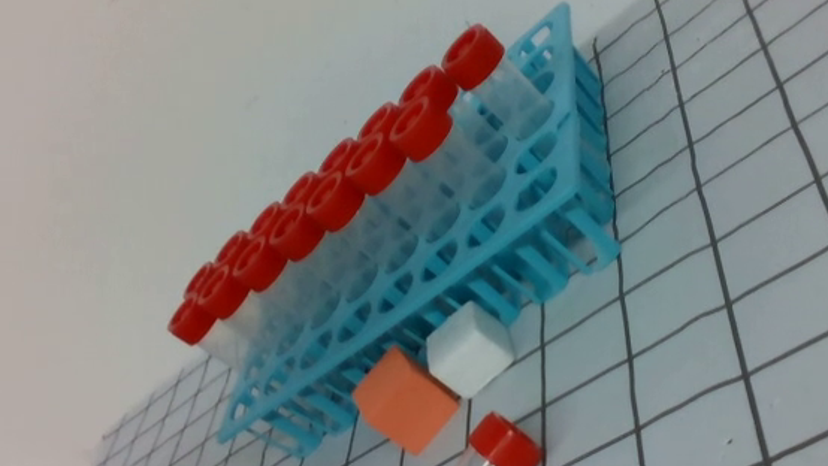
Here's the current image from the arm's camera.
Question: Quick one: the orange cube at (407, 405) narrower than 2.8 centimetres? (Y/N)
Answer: N.

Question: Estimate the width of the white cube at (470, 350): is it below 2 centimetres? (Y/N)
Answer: N.

